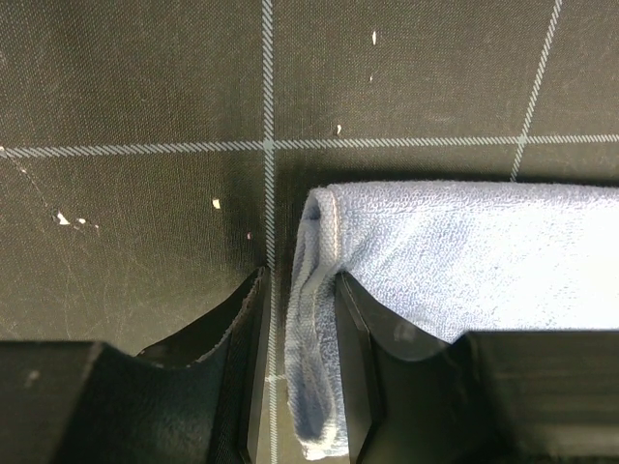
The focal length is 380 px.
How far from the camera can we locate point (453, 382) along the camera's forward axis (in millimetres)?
41

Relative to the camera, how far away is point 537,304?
0.18 metres

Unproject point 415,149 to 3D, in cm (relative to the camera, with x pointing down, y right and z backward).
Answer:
(-3.2, 4.0, -14.4)

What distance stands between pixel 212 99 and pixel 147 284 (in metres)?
0.07

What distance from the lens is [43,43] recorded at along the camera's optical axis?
0.343 ft

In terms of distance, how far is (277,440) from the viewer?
19.4cm

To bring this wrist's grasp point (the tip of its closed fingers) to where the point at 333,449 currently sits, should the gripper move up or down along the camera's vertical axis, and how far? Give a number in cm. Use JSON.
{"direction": "down", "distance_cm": 6.8}

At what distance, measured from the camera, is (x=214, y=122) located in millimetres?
124

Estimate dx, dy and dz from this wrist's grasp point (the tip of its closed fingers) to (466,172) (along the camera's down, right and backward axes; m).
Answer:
(-0.043, 0.067, -0.005)

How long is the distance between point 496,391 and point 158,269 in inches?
5.11

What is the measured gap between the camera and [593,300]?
18.3 cm

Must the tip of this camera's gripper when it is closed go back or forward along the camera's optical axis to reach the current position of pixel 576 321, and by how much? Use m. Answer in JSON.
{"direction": "forward", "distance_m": 0.038}

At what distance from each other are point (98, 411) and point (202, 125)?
0.10 m

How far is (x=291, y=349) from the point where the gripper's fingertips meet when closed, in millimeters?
28

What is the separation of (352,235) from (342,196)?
0.01 m

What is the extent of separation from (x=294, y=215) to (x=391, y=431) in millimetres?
92

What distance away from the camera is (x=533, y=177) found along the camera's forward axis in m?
0.16

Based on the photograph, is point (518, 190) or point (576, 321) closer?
point (518, 190)

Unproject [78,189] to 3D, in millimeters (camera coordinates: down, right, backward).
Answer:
(-14, -75, -122)

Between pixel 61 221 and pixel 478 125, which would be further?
pixel 478 125

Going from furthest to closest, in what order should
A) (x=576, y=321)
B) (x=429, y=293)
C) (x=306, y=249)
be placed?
(x=576, y=321)
(x=429, y=293)
(x=306, y=249)

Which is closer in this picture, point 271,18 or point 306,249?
point 271,18

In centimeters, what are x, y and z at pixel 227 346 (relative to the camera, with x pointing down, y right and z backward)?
(2.3, -1.7, -7.7)

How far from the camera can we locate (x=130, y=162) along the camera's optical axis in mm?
123

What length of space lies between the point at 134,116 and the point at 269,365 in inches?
4.59

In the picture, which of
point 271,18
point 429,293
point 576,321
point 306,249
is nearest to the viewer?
point 271,18

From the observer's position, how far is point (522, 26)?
0.13 meters
